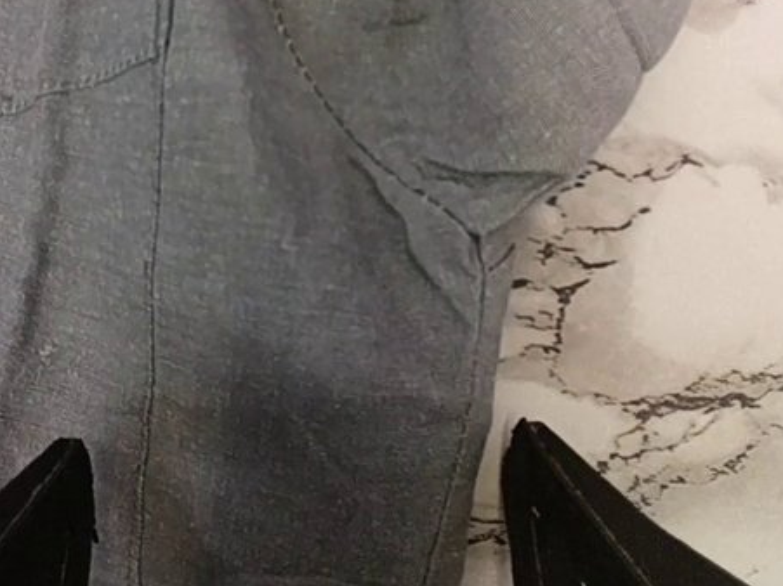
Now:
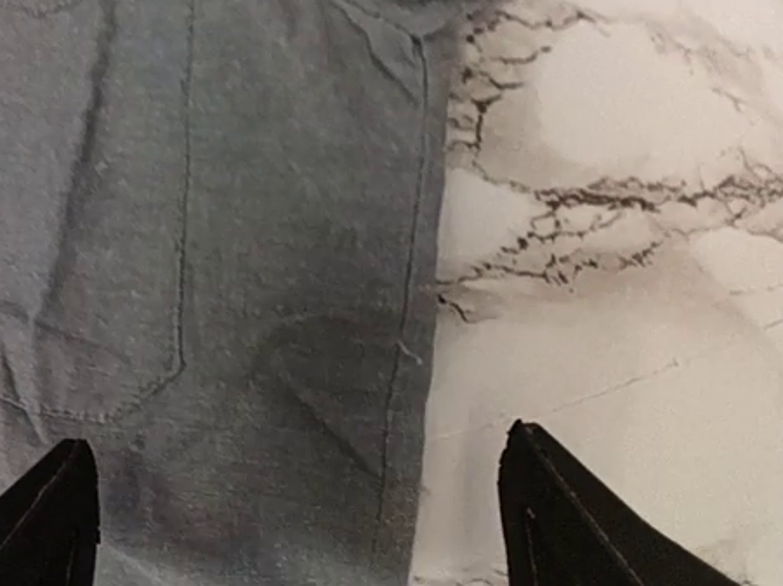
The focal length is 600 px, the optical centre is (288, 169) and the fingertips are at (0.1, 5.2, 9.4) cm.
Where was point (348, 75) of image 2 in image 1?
[373, 278]
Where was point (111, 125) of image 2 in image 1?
[60, 295]
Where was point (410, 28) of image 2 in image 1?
[467, 218]
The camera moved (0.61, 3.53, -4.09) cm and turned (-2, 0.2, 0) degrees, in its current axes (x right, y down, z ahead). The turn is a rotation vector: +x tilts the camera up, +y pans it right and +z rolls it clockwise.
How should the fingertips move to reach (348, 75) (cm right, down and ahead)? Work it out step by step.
Match in image 1: (373, 278)
Lens distortion: small
Corrected for the turn = (373, 278) rotated by (2, -0.2, 0) degrees = (370, 256)
Disparity in y = 256 - 75 = 181 px
Pixels from centre = 256 - 169 = 87 px
Depth = (focal length * move down - pixels from centre * move ahead) / disparity = (600 * 3.53 - 87 * (-4.09)) / 181 = (2118 - (-355.83)) / 181 = 2473.83 / 181 = 13.7 cm
Right of the camera = (x - centre x) * depth / focal length = (348 - 288) * 13.7 / 600 = 1.4 cm
Down from the camera = (y - centre y) * depth / focal length = (75 - 169) * 13.7 / 600 = -2.1 cm
From the fingertips = (right, down, depth) - fingertips = (1.4, -2.1, 13.7) - (0.1, 5.2, 9.4) = (1.3, -7.3, 4.3) cm
Between the fingers? no
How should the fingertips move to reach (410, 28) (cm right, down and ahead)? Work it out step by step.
Match in image 1: (467, 218)
Lens distortion: small
Corrected for the turn = (467, 218) rotated by (2, -0.2, 0) degrees = (464, 197)
Disparity in y = 197 - 28 = 169 px
Pixels from centre = 197 - 169 = 28 px
Depth = (focal length * move down - pixels from centre * move ahead) / disparity = (600 * 3.53 - 28 * (-4.09)) / 169 = (2118 - (-114.52)) / 169 = 2232.52 / 169 = 13.2 cm
Right of the camera = (x - centre x) * depth / focal length = (410 - 288) * 13.2 / 600 = 2.7 cm
Down from the camera = (y - centre y) * depth / focal length = (28 - 169) * 13.2 / 600 = -3.1 cm
From the fingertips = (right, down, depth) - fingertips = (2.7, -3.1, 13.2) - (0.1, 5.2, 9.4) = (2.6, -8.3, 3.8) cm
Between the fingers? no
